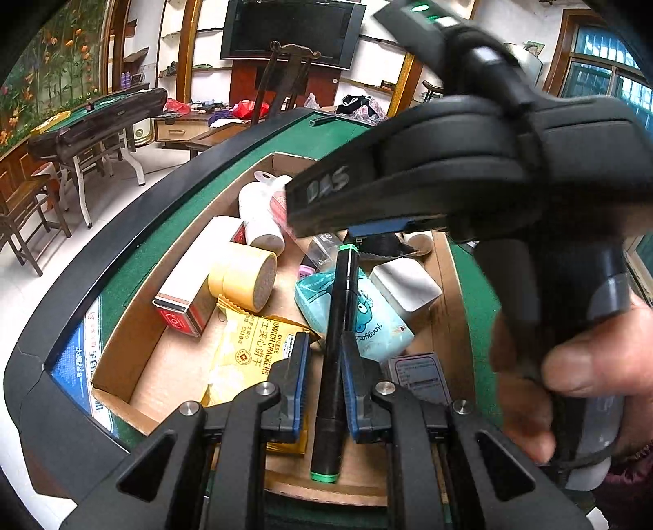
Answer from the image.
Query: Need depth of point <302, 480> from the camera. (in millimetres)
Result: 91 mm
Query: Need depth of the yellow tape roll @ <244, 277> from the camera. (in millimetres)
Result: 137 mm
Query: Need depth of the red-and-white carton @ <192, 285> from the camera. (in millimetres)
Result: 133 mm
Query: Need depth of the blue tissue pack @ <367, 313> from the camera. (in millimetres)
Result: 155 mm
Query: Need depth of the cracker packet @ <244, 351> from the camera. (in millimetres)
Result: 115 mm
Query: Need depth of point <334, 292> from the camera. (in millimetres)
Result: 149 mm
